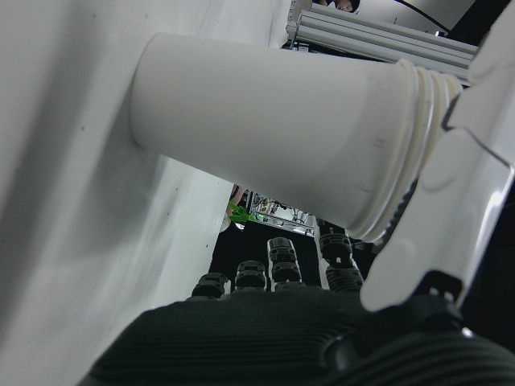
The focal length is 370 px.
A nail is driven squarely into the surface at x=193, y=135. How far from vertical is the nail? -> Approx. 82°.
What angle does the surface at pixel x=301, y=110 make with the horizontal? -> Approx. 80°.
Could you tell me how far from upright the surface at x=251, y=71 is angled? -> Approx. 10°.
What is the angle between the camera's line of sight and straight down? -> Approx. 86°.
